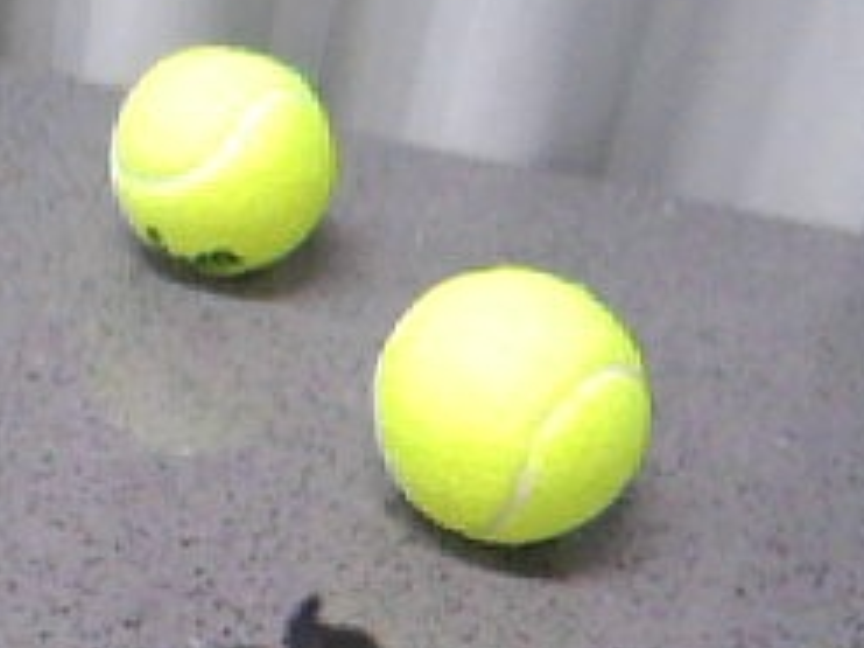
**Question:** Measure the width of the tennis ball at [508, 380] from the image. Give it in millimeters. Just the number.
**Answer:** 66

